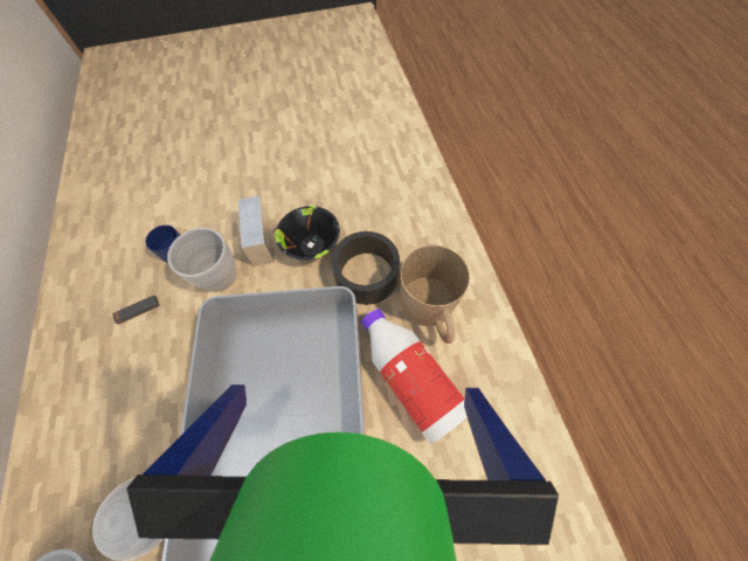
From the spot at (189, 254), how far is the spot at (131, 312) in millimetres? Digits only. 115
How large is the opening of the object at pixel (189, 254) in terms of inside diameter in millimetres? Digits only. 68
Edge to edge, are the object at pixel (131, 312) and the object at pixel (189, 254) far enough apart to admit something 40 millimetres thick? Yep
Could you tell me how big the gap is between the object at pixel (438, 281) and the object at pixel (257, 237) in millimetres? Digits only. 195
